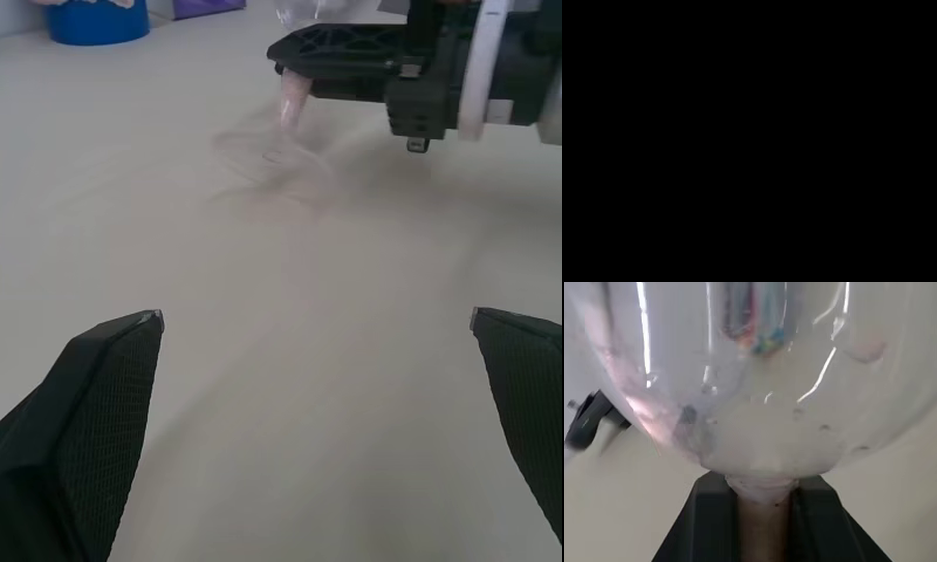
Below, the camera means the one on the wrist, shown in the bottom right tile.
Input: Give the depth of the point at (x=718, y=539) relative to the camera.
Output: Approximately 64 millimetres
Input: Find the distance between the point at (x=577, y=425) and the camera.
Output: Approximately 601 millimetres
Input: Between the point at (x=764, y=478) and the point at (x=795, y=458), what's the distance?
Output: Approximately 7 millimetres
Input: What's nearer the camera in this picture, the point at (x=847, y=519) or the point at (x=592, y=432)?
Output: The point at (x=847, y=519)
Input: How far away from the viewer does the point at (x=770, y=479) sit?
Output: Approximately 72 millimetres
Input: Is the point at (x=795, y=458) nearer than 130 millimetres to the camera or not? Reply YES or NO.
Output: YES
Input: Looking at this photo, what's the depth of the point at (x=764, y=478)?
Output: Approximately 72 millimetres
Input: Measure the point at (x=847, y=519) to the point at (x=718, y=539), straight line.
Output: Approximately 23 millimetres
